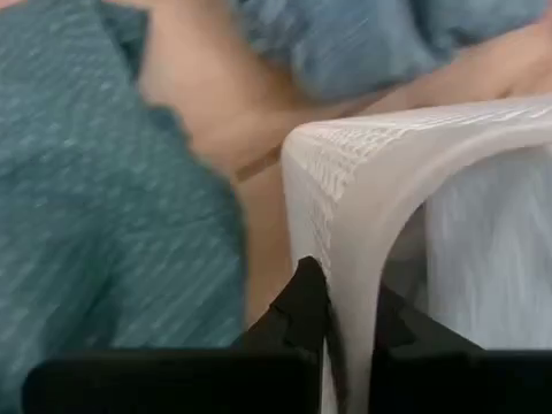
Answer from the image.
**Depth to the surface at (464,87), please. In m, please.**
Maybe 0.352 meters.

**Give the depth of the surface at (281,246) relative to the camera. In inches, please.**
Roughly 12.2 inches.

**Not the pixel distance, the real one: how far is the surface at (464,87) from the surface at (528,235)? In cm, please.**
~22.7 centimeters

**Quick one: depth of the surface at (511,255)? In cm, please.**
I'd say 17.4 centimeters.

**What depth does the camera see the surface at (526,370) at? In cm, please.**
The depth is 3.4 centimeters.

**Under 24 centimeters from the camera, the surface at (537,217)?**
Yes

